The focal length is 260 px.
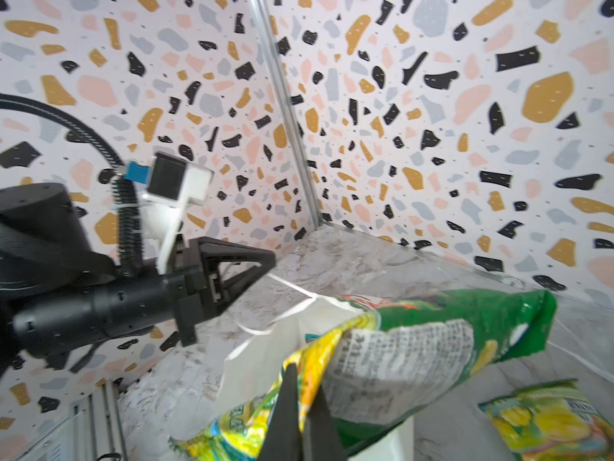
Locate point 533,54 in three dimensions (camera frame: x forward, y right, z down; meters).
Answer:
(0.376, 0.324, -0.236)

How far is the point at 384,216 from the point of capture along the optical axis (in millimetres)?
734

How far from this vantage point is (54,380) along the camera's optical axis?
54.4cm

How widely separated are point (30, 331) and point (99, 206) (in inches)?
17.87

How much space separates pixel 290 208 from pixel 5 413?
2.578 feet

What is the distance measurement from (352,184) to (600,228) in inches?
19.30

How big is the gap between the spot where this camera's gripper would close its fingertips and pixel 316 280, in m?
0.607

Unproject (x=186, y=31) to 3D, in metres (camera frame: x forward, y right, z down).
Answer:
(0.574, -0.273, -0.423)

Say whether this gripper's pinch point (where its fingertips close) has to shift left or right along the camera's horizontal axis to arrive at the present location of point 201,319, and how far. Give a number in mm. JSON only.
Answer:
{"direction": "left", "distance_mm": 84}

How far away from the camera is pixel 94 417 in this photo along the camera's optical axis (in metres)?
0.539

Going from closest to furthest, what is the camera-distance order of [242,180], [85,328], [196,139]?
[85,328]
[196,139]
[242,180]

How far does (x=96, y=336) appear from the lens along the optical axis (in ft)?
0.656

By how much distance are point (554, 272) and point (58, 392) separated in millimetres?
1052

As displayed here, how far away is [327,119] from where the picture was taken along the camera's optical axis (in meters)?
0.696

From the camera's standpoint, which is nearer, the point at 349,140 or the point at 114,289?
the point at 114,289

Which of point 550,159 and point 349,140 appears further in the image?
point 349,140

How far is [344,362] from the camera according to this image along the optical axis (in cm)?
8.9

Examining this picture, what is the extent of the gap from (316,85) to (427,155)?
1.066 ft

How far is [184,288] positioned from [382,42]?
55.0 cm

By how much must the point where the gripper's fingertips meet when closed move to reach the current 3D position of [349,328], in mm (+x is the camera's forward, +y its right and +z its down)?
(-4, 18, -18)

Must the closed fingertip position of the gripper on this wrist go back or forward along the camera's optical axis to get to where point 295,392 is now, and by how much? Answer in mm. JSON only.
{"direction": "back", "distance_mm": 18}

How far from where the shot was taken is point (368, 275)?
65.9 centimetres

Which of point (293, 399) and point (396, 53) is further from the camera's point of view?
point (396, 53)

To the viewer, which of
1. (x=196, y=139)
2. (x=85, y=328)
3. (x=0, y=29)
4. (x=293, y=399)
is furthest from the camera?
(x=196, y=139)

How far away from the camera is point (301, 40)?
0.624 m

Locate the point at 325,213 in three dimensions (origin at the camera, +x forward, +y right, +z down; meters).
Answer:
(0.929, 0.066, -0.056)

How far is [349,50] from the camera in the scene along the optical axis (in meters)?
0.558
